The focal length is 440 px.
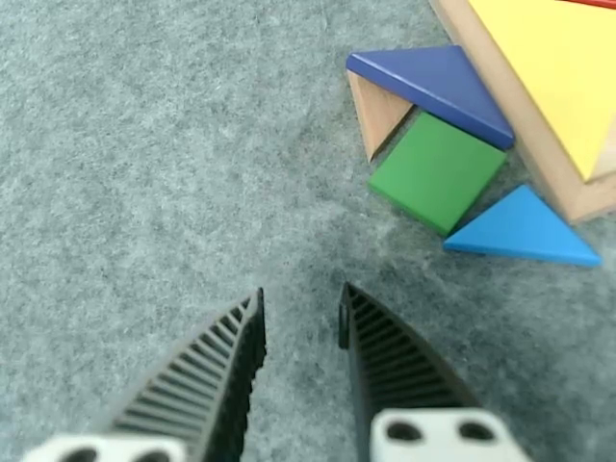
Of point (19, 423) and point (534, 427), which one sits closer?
point (534, 427)

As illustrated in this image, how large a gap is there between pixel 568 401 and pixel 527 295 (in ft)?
0.104

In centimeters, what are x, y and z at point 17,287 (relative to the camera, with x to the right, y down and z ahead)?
(-11.5, 2.5, 18.0)

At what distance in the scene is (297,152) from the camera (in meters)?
0.172

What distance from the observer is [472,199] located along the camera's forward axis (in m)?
0.143

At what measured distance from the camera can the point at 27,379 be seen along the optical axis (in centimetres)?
16.9

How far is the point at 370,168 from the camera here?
0.540ft

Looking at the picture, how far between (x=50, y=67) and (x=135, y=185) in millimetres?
83

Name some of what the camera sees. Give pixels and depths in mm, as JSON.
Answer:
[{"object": "light blue triangle", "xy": [525, 228], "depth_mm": 135}, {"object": "green square", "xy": [438, 171], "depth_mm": 148}, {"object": "dark blue triangle", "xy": [432, 83], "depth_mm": 156}, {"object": "plain wooden triangle", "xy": [376, 112], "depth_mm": 163}]

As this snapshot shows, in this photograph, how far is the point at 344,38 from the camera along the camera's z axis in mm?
184

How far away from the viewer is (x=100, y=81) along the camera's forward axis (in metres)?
0.201

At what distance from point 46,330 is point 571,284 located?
0.188 metres

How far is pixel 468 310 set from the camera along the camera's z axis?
140 mm

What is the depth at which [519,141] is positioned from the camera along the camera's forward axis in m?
0.151

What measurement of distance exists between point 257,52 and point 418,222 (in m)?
0.103

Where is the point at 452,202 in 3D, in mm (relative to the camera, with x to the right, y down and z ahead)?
(51, -8, 144)

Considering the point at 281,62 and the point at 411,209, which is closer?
the point at 411,209

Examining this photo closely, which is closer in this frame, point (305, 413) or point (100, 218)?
point (305, 413)
